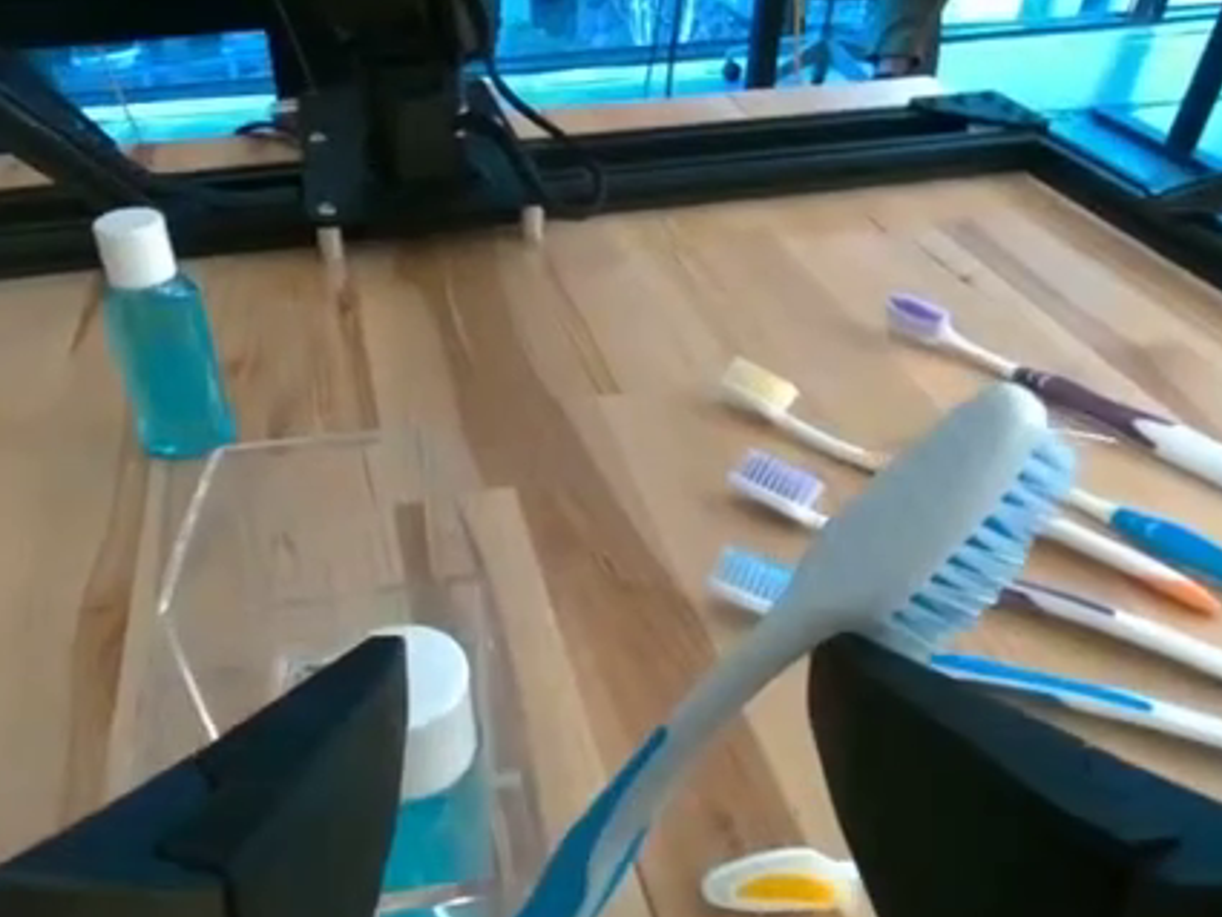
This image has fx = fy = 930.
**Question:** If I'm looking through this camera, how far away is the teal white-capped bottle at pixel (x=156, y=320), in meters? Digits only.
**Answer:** 0.319

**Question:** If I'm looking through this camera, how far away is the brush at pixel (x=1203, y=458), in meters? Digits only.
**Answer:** 0.334

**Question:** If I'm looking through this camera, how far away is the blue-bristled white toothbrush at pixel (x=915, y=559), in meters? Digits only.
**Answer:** 0.101

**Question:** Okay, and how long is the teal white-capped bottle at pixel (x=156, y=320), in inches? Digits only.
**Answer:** 3.6

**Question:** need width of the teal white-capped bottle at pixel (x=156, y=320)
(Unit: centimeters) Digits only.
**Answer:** 3.4

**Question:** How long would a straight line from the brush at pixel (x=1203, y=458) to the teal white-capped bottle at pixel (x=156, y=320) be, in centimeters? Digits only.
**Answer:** 37.6

